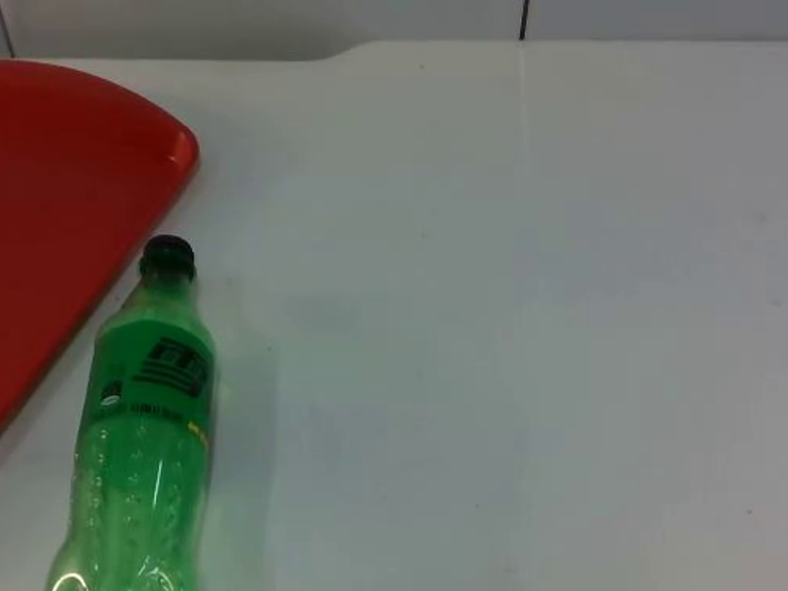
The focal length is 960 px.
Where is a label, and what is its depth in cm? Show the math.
Position in the image: (152, 369)
Edges: (92, 368), (212, 386)
Size in pixels = √((212 − 92)² + (386 − 368)²) = 121 px
True size ≈ 5.8 cm
Depth = focal length × true size / size in pixels = 960 × 5.8 / 121 = 46.0 cm
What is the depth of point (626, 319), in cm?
53.7
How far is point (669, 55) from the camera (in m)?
0.70
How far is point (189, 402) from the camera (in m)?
0.45
